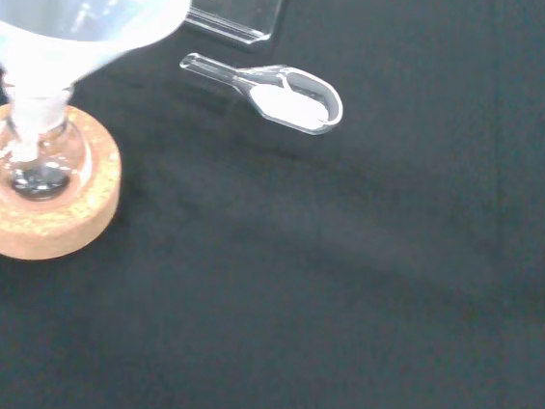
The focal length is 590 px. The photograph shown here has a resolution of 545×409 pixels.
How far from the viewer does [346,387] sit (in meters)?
0.313

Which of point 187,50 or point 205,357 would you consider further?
point 187,50

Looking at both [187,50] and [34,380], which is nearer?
[34,380]

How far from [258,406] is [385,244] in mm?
125

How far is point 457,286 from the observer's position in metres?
0.362

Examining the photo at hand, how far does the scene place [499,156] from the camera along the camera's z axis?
0.420 m

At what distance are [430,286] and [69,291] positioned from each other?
8.08 inches

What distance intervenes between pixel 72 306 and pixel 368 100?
237 mm

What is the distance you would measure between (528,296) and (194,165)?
0.222m

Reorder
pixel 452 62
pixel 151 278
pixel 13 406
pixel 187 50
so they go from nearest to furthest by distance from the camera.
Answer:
pixel 13 406, pixel 151 278, pixel 187 50, pixel 452 62

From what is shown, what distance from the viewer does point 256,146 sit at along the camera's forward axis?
0.366 meters

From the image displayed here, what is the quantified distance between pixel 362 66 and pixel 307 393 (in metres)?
0.233

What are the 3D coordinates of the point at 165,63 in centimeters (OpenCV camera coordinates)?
(-6.8, -9.0, 37.5)

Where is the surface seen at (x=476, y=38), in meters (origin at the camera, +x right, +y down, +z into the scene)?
(0.161, -0.132, 0.471)

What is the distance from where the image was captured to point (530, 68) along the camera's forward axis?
0.473 m

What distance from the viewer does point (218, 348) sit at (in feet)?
0.995

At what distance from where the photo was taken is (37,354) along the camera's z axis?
27.8cm

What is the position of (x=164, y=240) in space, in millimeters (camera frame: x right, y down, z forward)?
(-59, 20, 321)

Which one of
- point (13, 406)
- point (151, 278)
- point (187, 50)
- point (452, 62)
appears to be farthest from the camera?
point (452, 62)

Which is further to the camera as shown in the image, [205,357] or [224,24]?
[224,24]

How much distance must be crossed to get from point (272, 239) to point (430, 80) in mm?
187

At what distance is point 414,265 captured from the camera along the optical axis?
359 mm

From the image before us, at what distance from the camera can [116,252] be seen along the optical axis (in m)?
0.311
